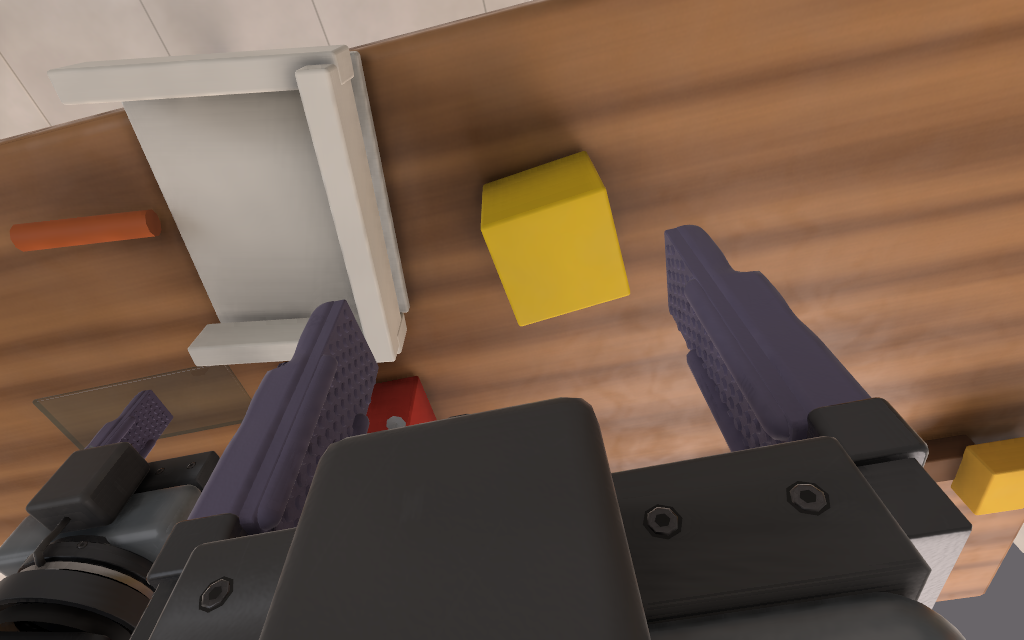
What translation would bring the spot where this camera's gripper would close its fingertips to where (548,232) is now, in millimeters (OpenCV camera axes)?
(19, -39, 103)

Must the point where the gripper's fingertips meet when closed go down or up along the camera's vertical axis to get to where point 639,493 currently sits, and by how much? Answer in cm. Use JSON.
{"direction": "down", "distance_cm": 2.8}

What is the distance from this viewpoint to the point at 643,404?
0.418 metres

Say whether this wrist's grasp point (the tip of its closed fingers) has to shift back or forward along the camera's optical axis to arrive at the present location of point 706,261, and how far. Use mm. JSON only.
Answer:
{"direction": "back", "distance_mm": 31}

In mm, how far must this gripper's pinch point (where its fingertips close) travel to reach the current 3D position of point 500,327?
214

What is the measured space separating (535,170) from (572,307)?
8.4 centimetres

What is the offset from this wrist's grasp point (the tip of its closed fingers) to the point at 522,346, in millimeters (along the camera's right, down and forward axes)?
(8, 25, 224)

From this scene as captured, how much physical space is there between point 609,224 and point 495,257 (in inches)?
2.37

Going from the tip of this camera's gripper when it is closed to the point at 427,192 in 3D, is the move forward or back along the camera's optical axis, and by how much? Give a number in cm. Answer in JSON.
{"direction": "forward", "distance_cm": 15.7}

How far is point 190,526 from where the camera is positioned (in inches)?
3.65

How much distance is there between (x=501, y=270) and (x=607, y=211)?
6.2 cm

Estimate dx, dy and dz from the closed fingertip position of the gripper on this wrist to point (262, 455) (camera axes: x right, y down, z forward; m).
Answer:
(-0.050, 0.033, -0.053)

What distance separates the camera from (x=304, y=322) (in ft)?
1.092

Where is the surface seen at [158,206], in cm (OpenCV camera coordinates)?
(-21.5, -6.9, 31.5)

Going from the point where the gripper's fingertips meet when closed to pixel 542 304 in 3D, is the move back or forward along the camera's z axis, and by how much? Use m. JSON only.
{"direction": "forward", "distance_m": 0.127}

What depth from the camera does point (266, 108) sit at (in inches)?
10.95

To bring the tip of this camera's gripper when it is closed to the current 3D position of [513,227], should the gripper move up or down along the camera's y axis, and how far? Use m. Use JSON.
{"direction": "up", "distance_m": 0.041}

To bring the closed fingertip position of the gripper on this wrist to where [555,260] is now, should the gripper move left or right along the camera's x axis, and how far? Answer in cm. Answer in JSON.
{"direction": "right", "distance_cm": 2.3}

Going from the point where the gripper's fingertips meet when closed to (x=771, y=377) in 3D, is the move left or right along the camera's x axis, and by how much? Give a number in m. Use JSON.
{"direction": "right", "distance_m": 0.047}

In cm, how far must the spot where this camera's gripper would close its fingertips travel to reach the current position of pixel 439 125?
17.6
